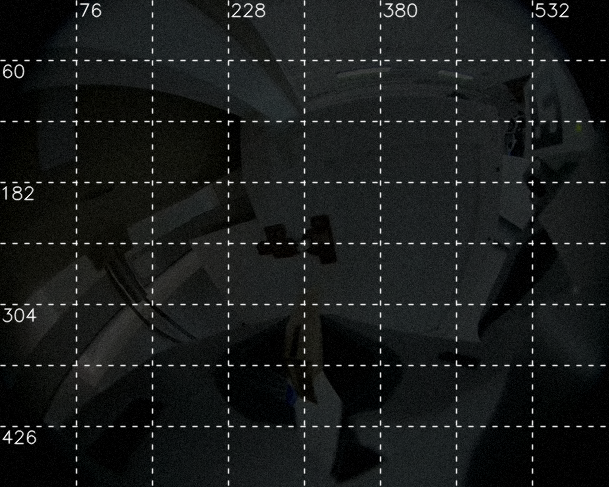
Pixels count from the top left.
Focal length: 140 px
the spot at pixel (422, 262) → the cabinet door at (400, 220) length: 7 cm
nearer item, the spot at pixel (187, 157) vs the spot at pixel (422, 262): the spot at pixel (187, 157)
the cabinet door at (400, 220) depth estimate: 14 cm
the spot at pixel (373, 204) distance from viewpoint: 14 cm
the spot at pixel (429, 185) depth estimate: 12 cm
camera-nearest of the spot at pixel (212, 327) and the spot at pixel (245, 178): the spot at pixel (245, 178)
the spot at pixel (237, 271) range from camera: 24 cm
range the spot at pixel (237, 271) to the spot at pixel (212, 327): 40 cm
